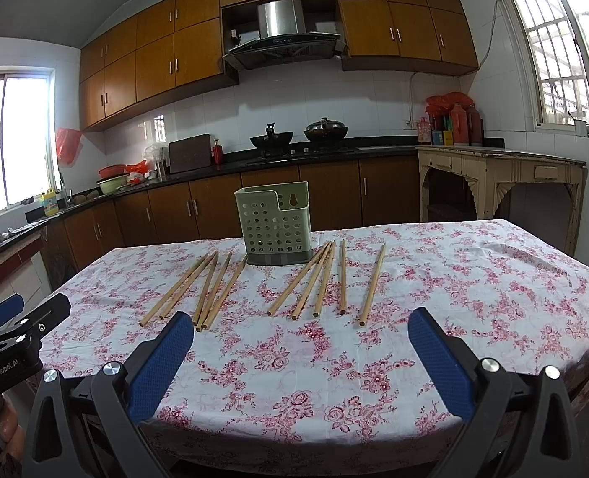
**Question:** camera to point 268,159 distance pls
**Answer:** About 169.4 centimeters

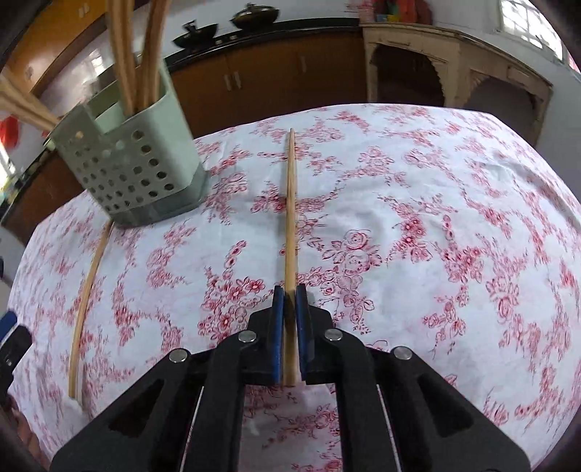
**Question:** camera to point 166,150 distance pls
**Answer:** About 15.2 centimeters

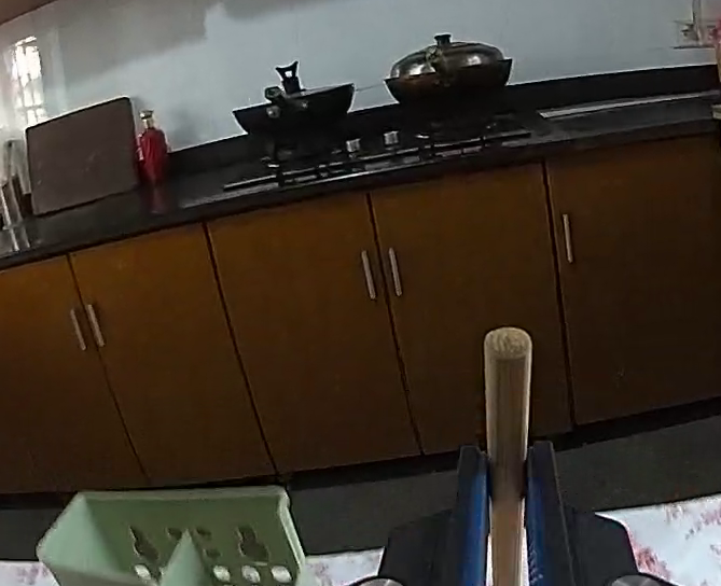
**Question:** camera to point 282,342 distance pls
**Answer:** About 155.6 centimeters

